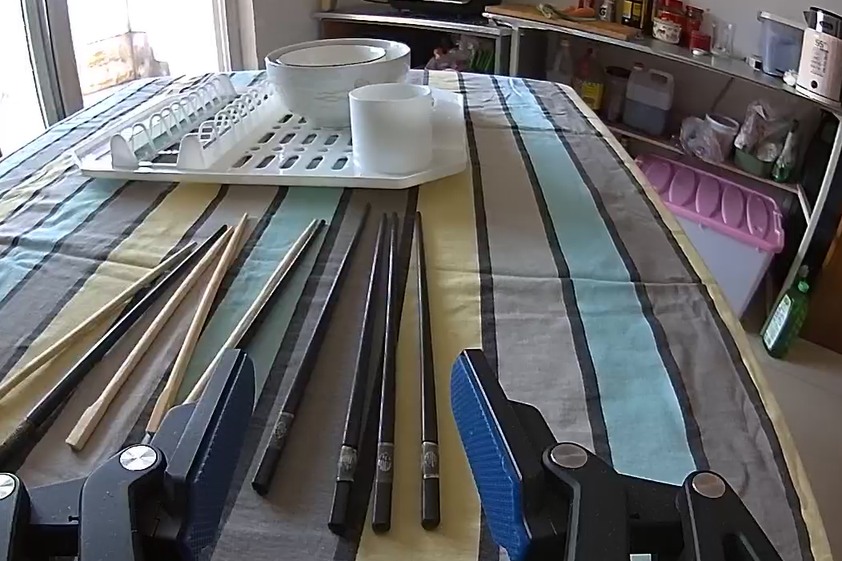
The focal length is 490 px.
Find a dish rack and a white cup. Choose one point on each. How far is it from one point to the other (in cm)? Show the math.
Dish rack: pixel (162, 140), depth: about 48.8 cm
White cup: pixel (390, 114), depth: about 37.1 cm
Difference in the image plane: about 22.8 cm
Depth difference = 48.8 - 37.1 = 11.7 cm
Distance = sqrt(difference in the image plane^2 + depth difference^2) = sqrt(22.8^2 + 11.7^2) = 25.6 cm
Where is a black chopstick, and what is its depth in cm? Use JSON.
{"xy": [296, 389], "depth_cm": 22.2}
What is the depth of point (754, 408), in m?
0.183
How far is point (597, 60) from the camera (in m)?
1.453
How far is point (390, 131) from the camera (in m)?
0.378
